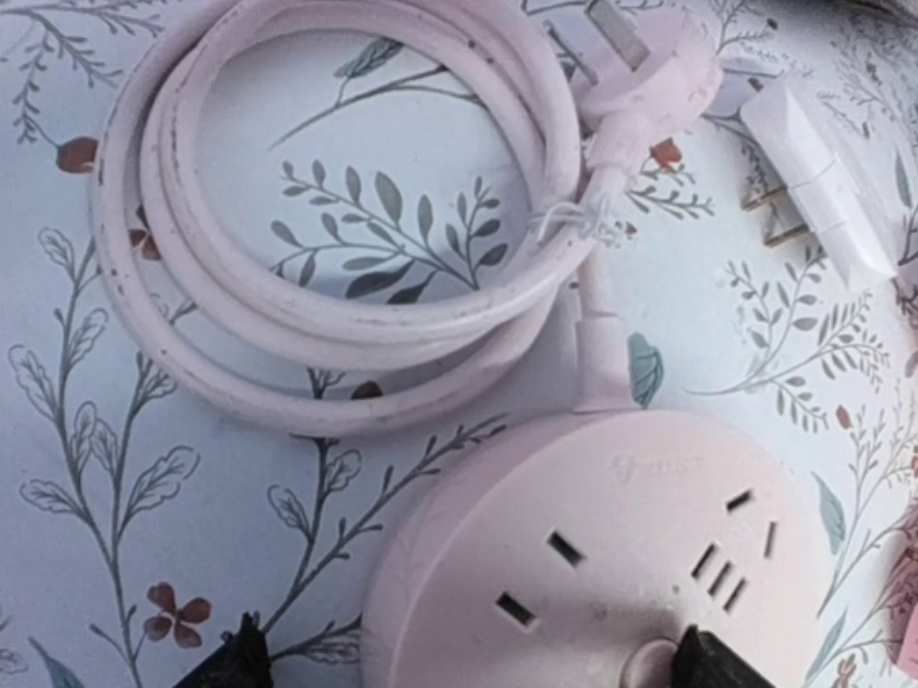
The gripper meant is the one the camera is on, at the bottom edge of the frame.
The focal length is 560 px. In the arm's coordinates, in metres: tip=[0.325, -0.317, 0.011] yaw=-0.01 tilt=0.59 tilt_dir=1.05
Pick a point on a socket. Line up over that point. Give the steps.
Socket: at (542, 583)
Spot straight below the gripper: (471, 666)
Offset right in the picture ~ 0.008 m
Offset up in the picture ~ 0.019 m
Picture right, in the arm's axes = (cos(yaw), sin(yaw)) = (cos(-0.01), sin(-0.01)) = (1.000, -0.010)
Picture up, in the arm's axes = (-sin(yaw), cos(yaw)) = (0.010, 1.000)
Move = offset right * picture right + offset up * picture up = 0.008 * (1.000, -0.010) + 0.019 * (0.010, 1.000) = (0.008, 0.019) m
Target = tip + move = (0.325, -0.317) + (0.008, 0.019) = (0.333, -0.298) m
Distance to move = sqrt(0.008**2 + 0.019**2) = 0.021 m
Lined up already (within 0.02 m)? 0.021 >= 0.02, so no
